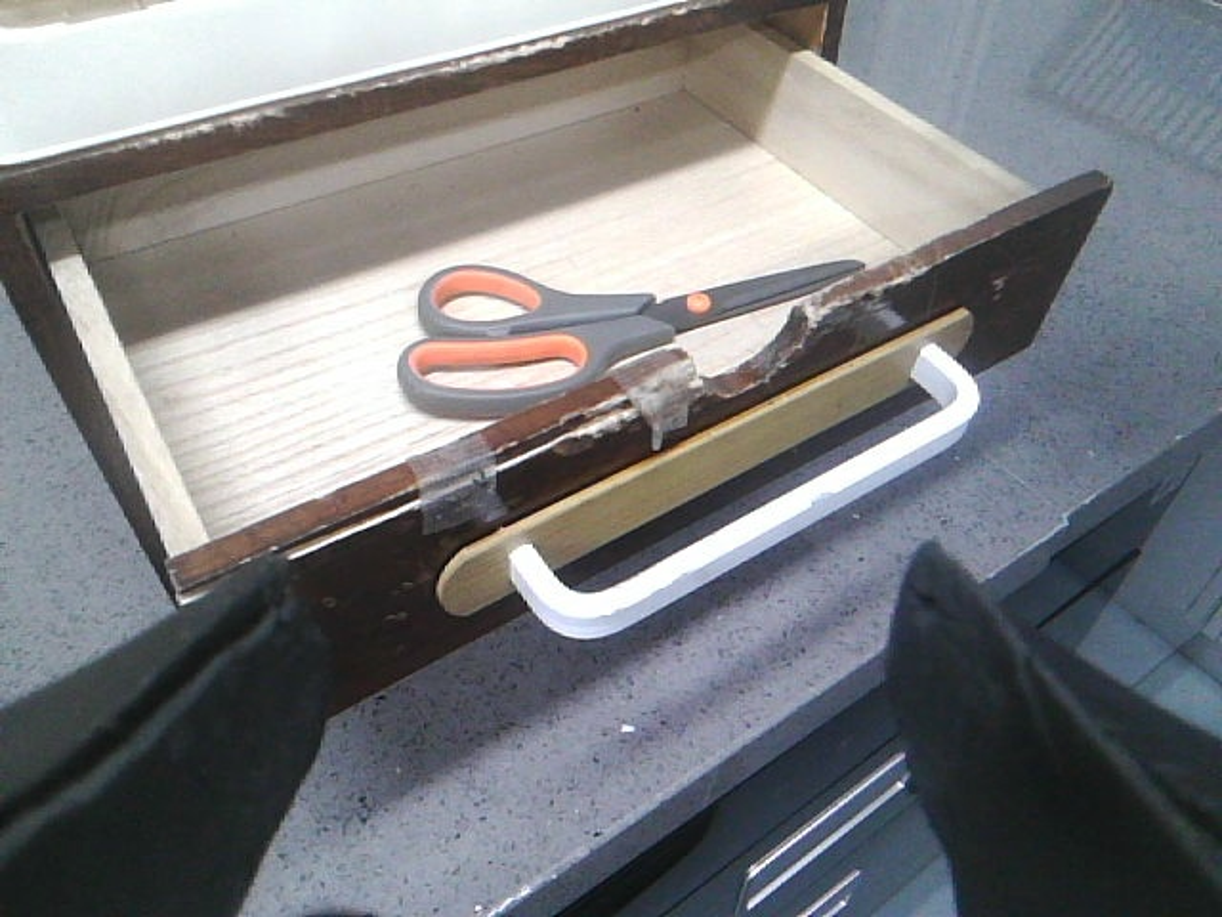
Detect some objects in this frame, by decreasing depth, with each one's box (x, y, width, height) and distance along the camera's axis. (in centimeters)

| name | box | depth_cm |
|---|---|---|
| wooden drawer box | [4, 25, 1103, 678] | 35.5 |
| gray orange scissors | [397, 260, 466, 158] | 35.0 |

